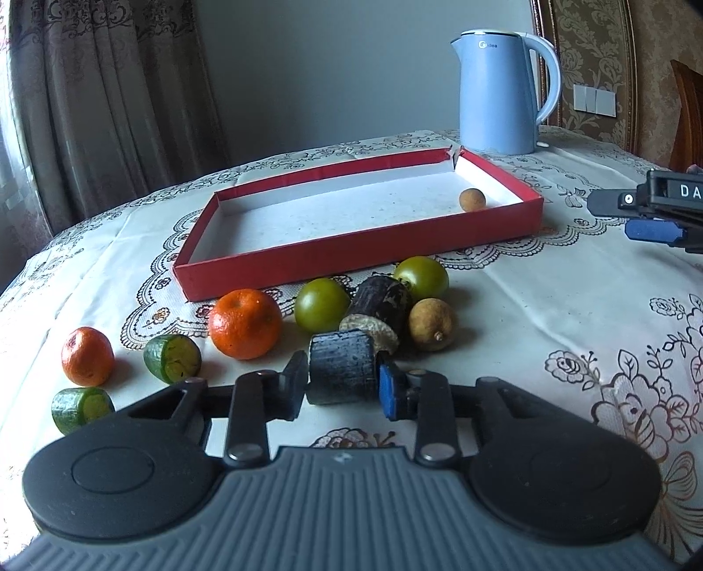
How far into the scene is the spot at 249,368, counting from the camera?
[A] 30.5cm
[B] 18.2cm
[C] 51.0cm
[B]
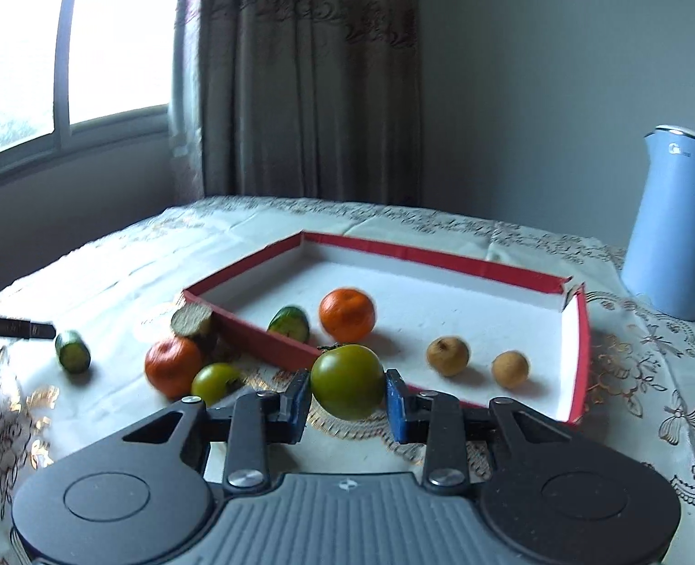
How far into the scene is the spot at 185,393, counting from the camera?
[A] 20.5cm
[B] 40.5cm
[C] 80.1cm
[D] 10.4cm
[A]
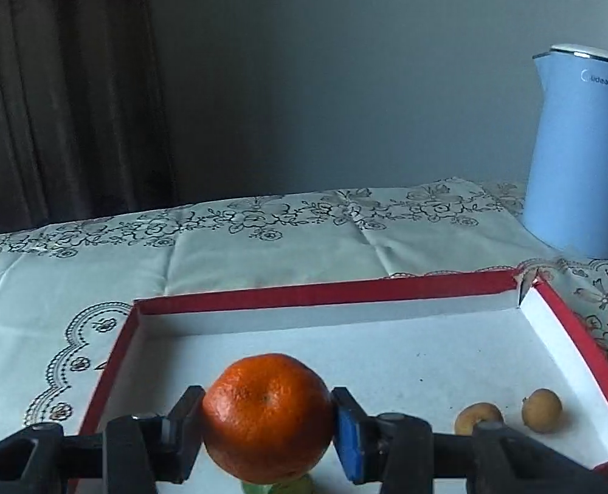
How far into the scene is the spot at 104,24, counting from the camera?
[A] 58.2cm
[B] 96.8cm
[B]
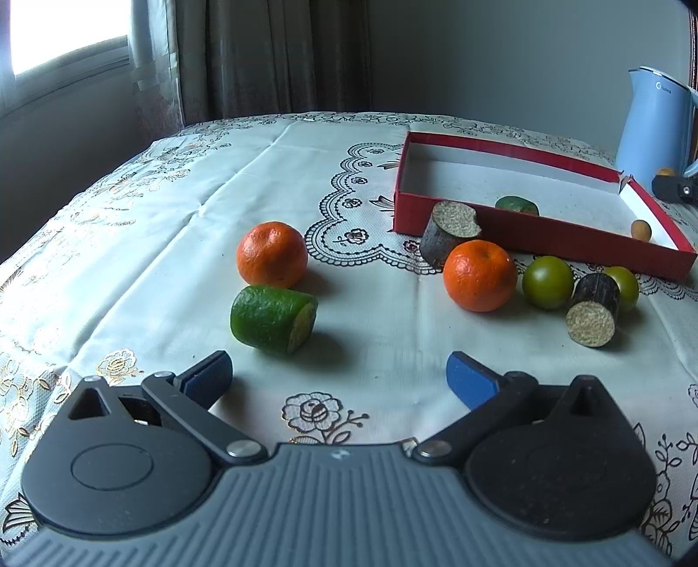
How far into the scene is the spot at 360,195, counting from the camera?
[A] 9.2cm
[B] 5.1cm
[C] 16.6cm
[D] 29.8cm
[D]
